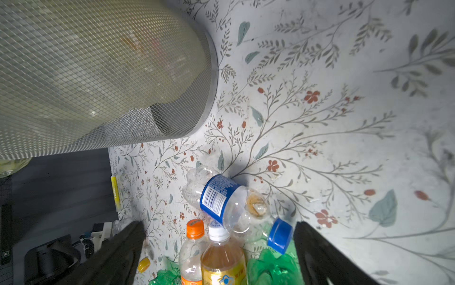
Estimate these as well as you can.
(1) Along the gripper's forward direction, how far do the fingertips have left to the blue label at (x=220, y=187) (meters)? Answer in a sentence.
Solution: The forward distance from the fingertips along the tool axis to the blue label at (x=220, y=187) is 0.102 m.
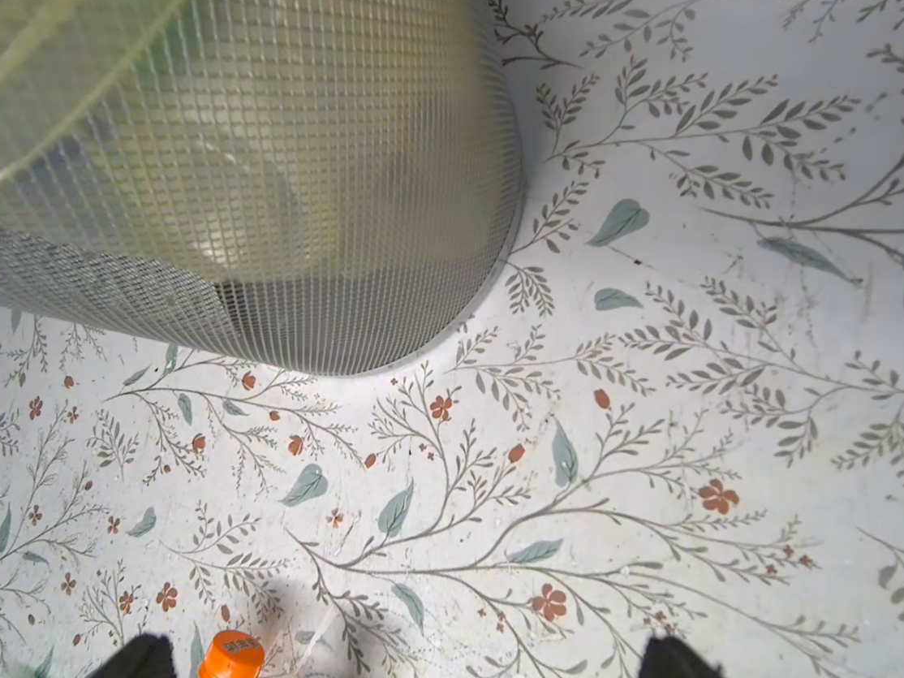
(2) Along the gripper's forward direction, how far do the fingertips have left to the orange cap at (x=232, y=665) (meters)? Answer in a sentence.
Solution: The forward distance from the fingertips along the tool axis to the orange cap at (x=232, y=665) is 0.120 m.
